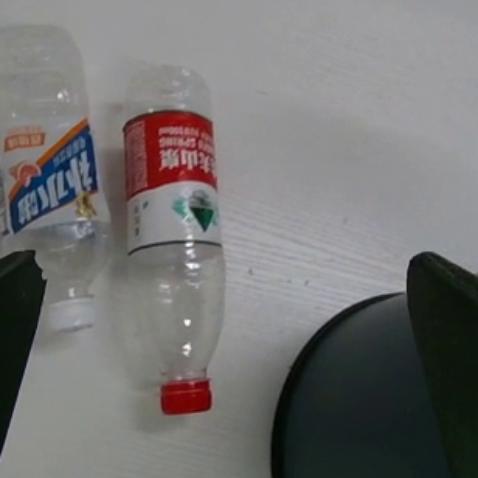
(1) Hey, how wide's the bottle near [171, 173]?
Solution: approximately 5.9 cm
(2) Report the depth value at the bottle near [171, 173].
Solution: approximately 39.4 cm
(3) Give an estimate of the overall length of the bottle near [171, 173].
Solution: approximately 23.0 cm
